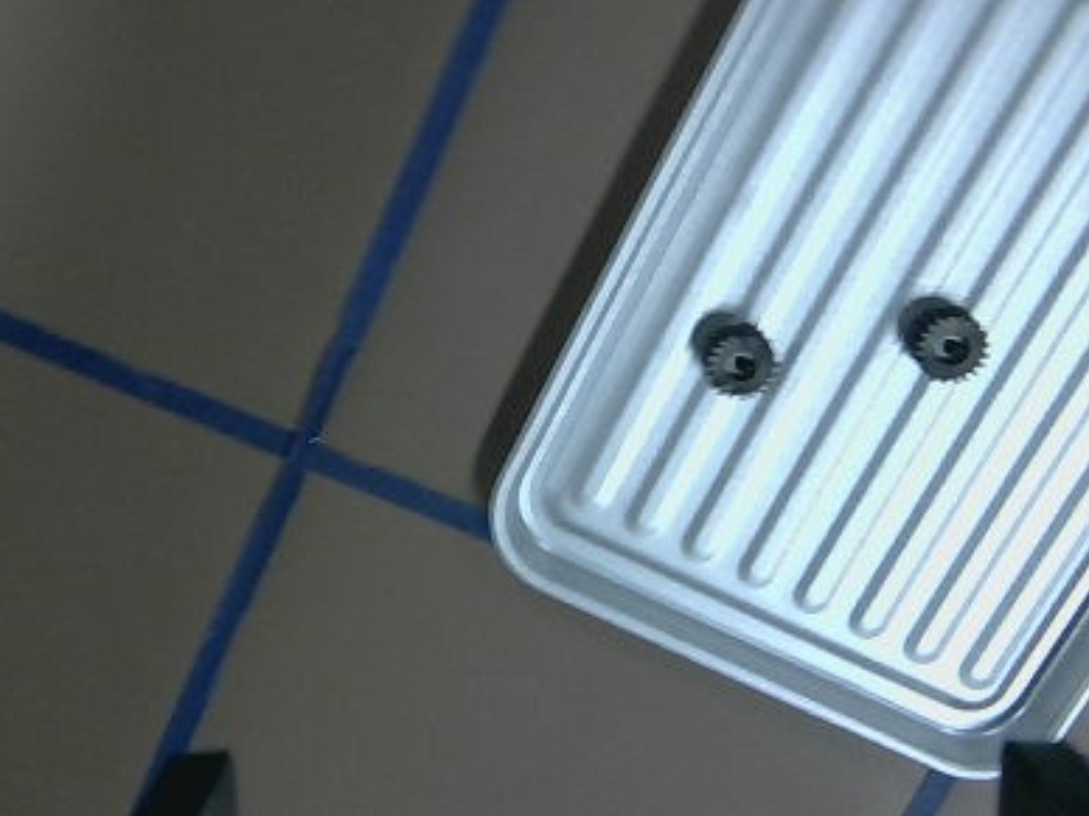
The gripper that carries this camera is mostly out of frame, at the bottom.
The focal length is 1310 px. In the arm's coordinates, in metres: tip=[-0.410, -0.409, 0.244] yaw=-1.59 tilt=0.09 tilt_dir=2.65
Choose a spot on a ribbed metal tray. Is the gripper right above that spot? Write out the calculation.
Ribbed metal tray: at (1003, 88)
Where the gripper would land: (588, 343)
Error right in the image ≈ 0.121 m
Error up in the image ≈ 0.075 m
Image right, in the arm's axes = (cos(yaw), sin(yaw)) = (cos(-1.59), sin(-1.59)) = (-0.019, -1.000)
Image up, in the arm's axes = (-sin(yaw), cos(yaw)) = (1.000, -0.019)
Move = error right * image right + error up * image up = 0.121 * (-0.019, -1.000) + 0.075 * (1.000, -0.019) = (0.073, -0.122) m
Target = tip + move = (-0.410, -0.409) + (0.073, -0.122) = (-0.337, -0.531) m
Distance to move = sqrt(0.073^2 + (-0.122)^2) = 0.142 m
Lined up (within 0.02 m)? 0.142 >= 0.02, so no
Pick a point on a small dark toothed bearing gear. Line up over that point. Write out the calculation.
Small dark toothed bearing gear: at (941, 332)
Where the gripper would land: (588, 343)
Error right in the image ≈ 0.104 m
Error up in the image ≈ 0.004 m
Image right, in the arm's axes = (cos(yaw), sin(yaw)) = (cos(-1.59), sin(-1.59)) = (-0.019, -1.000)
Image up, in the arm's axes = (-sin(yaw), cos(yaw)) = (1.000, -0.019)
Move = error right * image right + error up * image up = 0.104 * (-0.019, -1.000) + 0.004 * (1.000, -0.019) = (0.002, -0.104) m
Target = tip + move = (-0.410, -0.409) + (0.002, -0.104) = (-0.408, -0.513) m
Distance to move = sqrt(0.002^2 + (-0.104)^2) = 0.104 m
Already lined up (within 0.02 m)? 0.104 >= 0.02, so no
